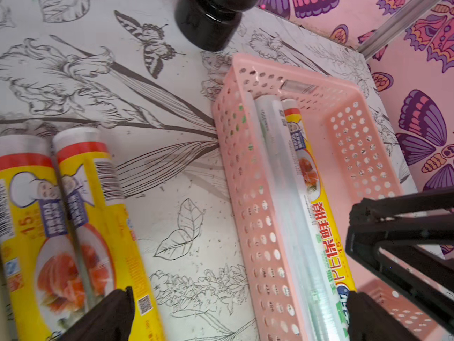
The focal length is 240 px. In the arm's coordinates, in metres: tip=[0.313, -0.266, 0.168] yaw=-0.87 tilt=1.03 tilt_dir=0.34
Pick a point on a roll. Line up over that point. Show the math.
Roll: at (39, 258)
Where the gripper would land: (155, 299)
Offset right in the image ≈ -0.089 m
Offset up in the image ≈ 0.024 m
Image right, in the arm's axes = (cos(yaw), sin(yaw)) = (cos(-0.87), sin(-0.87)) = (0.645, -0.764)
Image up, in the arm's axes = (-sin(yaw), cos(yaw)) = (0.764, 0.645)
Move = offset right · image right + offset up · image up = -0.089 · (0.645, -0.764) + 0.024 · (0.764, 0.645) = (-0.039, 0.083) m
New position = tip + move = (0.313, -0.266) + (-0.039, 0.083) = (0.274, -0.183) m
Distance to move = √((-0.039)² + 0.083²) = 0.092 m
Lined up already (within 0.02 m)? 0.092 ≥ 0.02, so no
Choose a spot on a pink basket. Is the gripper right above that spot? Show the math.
Pink basket: at (357, 174)
Where the gripper would land: (155, 299)
Offset right in the image ≈ 0.285 m
Offset up in the image ≈ 0.169 m
Image right, in the arm's axes = (cos(yaw), sin(yaw)) = (cos(-0.87), sin(-0.87)) = (0.645, -0.764)
Image up, in the arm's axes = (-sin(yaw), cos(yaw)) = (0.764, 0.645)
Move = offset right · image right + offset up · image up = 0.285 · (0.645, -0.764) + 0.169 · (0.764, 0.645) = (0.313, -0.109) m
New position = tip + move = (0.313, -0.266) + (0.313, -0.109) = (0.626, -0.375) m
Distance to move = √(0.313² + (-0.109)²) = 0.331 m
Lined up (within 0.02 m)? 0.331 ≥ 0.02, so no
